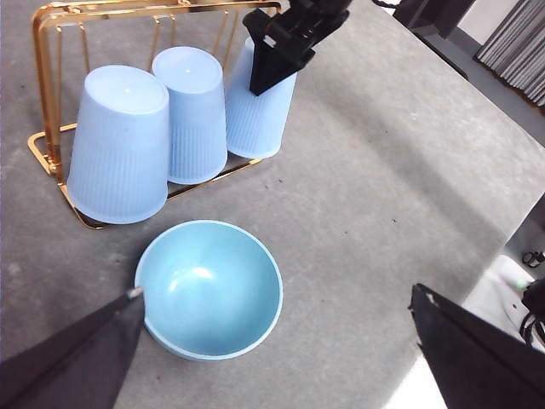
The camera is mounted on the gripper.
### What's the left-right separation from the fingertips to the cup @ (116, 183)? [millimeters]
127 mm to the left to line up with the cup @ (116, 183).

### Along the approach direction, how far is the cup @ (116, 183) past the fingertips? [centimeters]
Around 18.1 cm to go.

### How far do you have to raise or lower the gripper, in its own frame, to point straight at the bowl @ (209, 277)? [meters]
In gripper coordinates, the vertical correction needed to align with the bowl @ (209, 277) is 0.120 m down.

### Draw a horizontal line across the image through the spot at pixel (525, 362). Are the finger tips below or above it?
The finger tips appear above the spot at pixel (525, 362) in the image.

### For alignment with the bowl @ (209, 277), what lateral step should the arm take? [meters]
Should be 0.067 m to the left.

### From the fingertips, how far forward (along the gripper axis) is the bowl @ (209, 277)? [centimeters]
Estimated 21.2 cm.

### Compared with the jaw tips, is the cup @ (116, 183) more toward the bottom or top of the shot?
The cup @ (116, 183) is closer to the top edge than the jaw tips.

